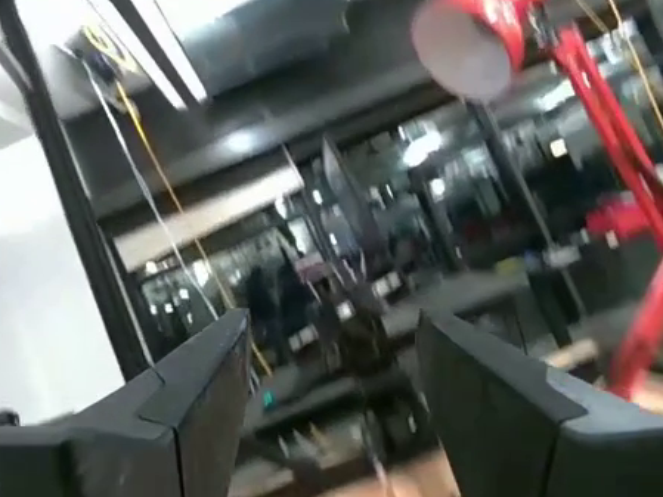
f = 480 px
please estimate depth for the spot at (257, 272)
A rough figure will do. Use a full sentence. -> Relative to the camera, the spot at (257, 272) sits at a depth of 3.5 metres.
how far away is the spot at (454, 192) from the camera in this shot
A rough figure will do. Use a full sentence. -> In camera coordinates, the spot at (454, 192) has a depth of 3.6 metres.
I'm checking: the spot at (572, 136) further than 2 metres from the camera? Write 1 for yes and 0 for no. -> 1
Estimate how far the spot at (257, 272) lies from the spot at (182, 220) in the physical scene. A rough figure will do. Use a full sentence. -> The direct distance between the spot at (182, 220) and the spot at (257, 272) works out to 0.7 metres.
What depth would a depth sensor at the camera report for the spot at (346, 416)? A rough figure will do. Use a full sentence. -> The photo places the spot at (346, 416) at a depth of 1.1 metres.
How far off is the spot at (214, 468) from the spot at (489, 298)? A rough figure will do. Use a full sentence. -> The spot at (214, 468) lies at a distance from the spot at (489, 298) of about 1.1 metres.
